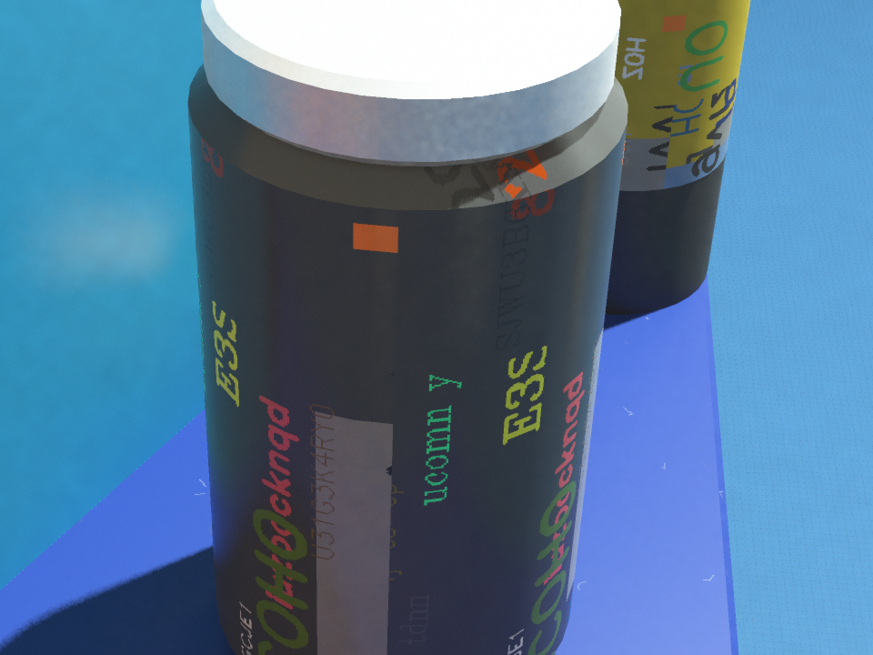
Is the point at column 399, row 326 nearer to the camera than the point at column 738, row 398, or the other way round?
point at column 399, row 326
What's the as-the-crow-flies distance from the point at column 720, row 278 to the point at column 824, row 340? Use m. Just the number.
0.151
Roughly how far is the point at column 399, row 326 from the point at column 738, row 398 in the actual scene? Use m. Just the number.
1.480
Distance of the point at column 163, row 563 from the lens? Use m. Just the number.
0.376
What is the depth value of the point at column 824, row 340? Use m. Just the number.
1.808
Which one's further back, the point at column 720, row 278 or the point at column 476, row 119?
point at column 720, row 278
